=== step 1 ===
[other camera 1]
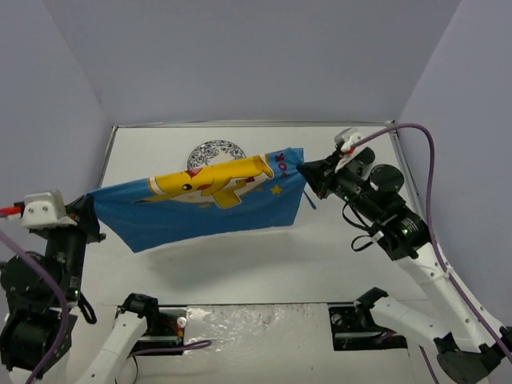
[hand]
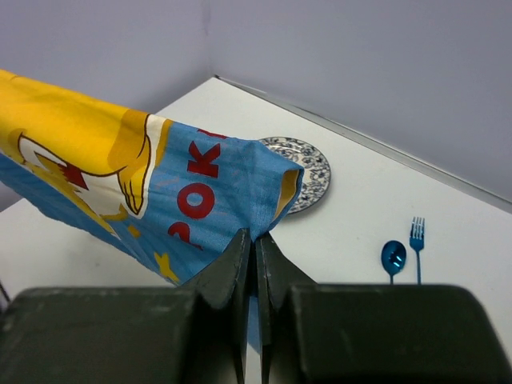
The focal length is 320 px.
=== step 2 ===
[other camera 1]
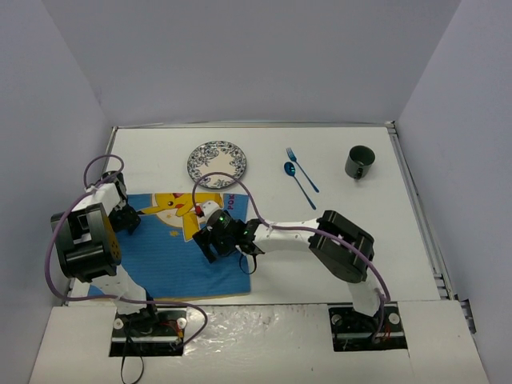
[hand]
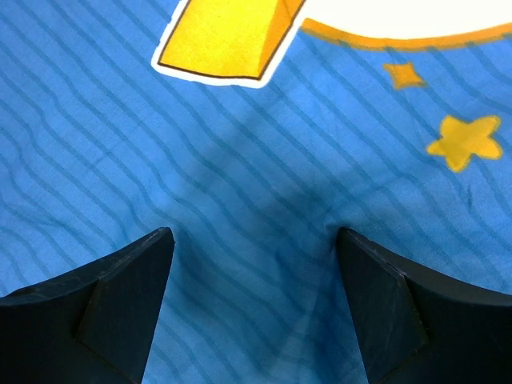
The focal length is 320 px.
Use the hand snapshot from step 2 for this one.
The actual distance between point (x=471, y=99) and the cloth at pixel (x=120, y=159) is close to 0.158 m.
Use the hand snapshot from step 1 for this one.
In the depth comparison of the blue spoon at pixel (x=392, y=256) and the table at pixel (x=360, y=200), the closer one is the blue spoon.
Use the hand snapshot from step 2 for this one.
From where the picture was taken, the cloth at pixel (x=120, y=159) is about 0.152 m away.
